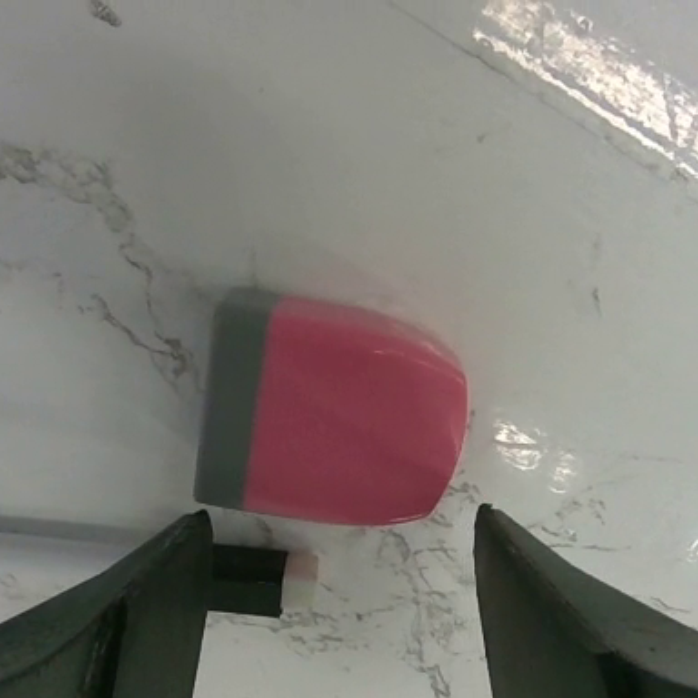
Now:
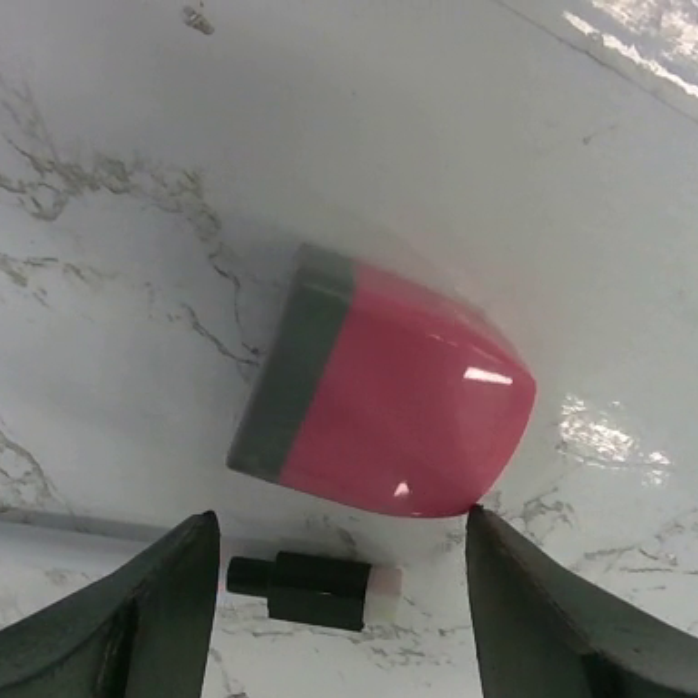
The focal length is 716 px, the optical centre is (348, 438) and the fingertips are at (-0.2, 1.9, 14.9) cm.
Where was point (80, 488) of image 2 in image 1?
out of view
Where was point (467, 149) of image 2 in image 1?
[371, 145]
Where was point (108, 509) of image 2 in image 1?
[19, 506]
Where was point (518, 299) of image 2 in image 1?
[424, 289]
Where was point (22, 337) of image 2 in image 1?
out of view
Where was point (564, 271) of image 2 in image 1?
[465, 263]
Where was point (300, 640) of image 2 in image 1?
[220, 631]
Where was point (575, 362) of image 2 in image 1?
[477, 348]
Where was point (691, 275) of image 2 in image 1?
[579, 266]
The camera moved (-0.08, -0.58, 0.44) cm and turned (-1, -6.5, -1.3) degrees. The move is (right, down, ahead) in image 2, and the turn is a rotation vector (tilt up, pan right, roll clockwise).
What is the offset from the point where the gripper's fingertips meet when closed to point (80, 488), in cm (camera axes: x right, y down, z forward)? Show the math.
In image 1: out of view, so can't triangulate
Depth by eye ≈ 17.5 cm
Right of the camera = (x - centre x) · depth / focal length = (80 - 348) · 17.5 / 716 = -6.6 cm
Down from the camera = (y - centre y) · depth / focal length = (488 - 438) · 17.5 / 716 = 1.2 cm
Offset = (right, down, depth) - fingertips = (-6.6, 1.2, 17.5) - (-0.2, 1.9, 14.9) = (-6.4, -0.7, 2.6) cm
Between the fingers? no
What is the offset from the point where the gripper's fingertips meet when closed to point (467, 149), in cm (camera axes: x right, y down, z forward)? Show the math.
In image 1: (371, 145)
Lens distortion: small
Without the rotation = (371, 145) rotated by (1, 6.5, 1.3) degrees = (460, 129)
Shift in y = 129 - 149 = -20 px
Pixels from centre = 129 - 438 = -309 px
Depth = (focal length · move down - pixels from centre · move ahead) / shift = (716 · (-0.58) - (-309) · 0.44) / (-20) = (-415.28 - (-135.96)) / (-20) = -279.32 / (-20) = 14.0 cm
Right of the camera = (x - centre x) · depth / focal length = (467 - 348) · 14.0 / 716 = 2.3 cm
Down from the camera = (y - centre y) · depth / focal length = (149 - 438) · 14.0 / 716 = -5.7 cm
Offset = (right, down, depth) - fingertips = (2.3, -5.7, 14.0) - (-0.2, 1.9, 14.9) = (2.5, -7.6, -0.9) cm
Between the fingers? no
